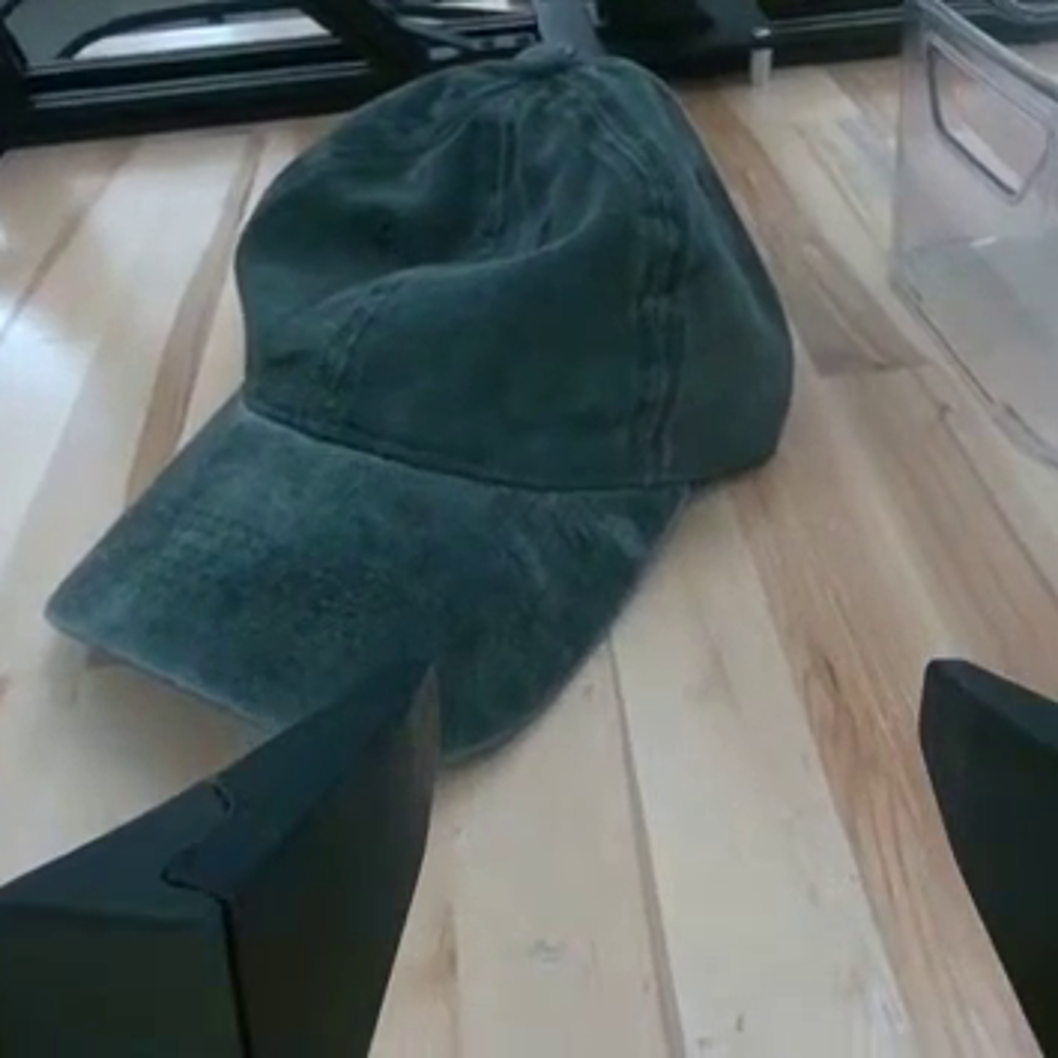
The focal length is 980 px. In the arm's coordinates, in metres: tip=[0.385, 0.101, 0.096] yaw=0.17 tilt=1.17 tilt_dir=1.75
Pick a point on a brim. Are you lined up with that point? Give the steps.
Brim: at (309, 563)
Going straight down, the gripper lands at: (663, 1045)
Gap right in the picture: about -0.079 m
Gap up in the picture: about 0.094 m
Picture right, in the arm's axes = (cos(yaw), sin(yaw)) = (cos(0.17), sin(0.17)) = (0.986, 0.169)
Picture up, in the arm's axes = (-sin(yaw), cos(yaw)) = (-0.169, 0.986)
Move = gap right * picture right + gap up * picture up = -0.079 * (0.986, 0.169) + 0.094 * (-0.169, 0.986) = (-0.094, 0.079) m
New position = tip + move = (0.385, 0.101) + (-0.094, 0.079) = (0.291, 0.180) m
Length of the move = sqrt((-0.094)^2 + 0.079^2) = 0.123 m
Lined up (within 0.02 m)? 0.123 >= 0.02, so no
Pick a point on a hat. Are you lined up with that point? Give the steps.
Hat: at (515, 315)
Going straight down, the gripper lands at: (663, 1045)
Gap right in the picture: about -0.031 m
Gap up in the picture: about 0.151 m
Picture right, in the arm's axes = (cos(yaw), sin(yaw)) = (cos(0.17), sin(0.17)) = (0.986, 0.169)
Picture up, in the arm's axes = (-sin(yaw), cos(yaw)) = (-0.169, 0.986)
Move = gap right * picture right + gap up * picture up = -0.031 * (0.986, 0.169) + 0.151 * (-0.169, 0.986) = (-0.056, 0.144) m
New position = tip + move = (0.385, 0.101) + (-0.056, 0.144) = (0.329, 0.245) m
Length of the move = sqrt((-0.056)^2 + 0.144^2) = 0.155 m
Lined up (within 0.02 m)? 0.155 >= 0.02, so no
